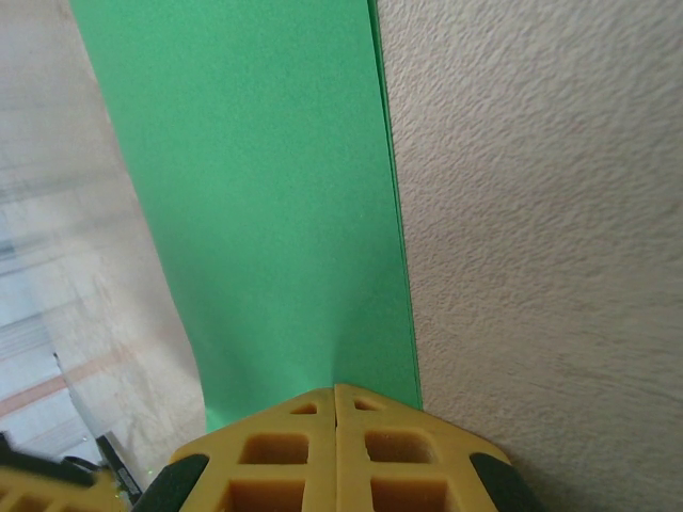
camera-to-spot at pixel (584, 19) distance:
4.0 centimetres
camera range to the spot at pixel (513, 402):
6.1 centimetres
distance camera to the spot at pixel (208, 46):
8.3 centimetres
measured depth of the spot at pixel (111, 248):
18.8 centimetres
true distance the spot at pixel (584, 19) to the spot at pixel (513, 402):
4.9 centimetres
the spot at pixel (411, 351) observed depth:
7.2 centimetres
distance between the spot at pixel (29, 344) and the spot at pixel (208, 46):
69.9 centimetres
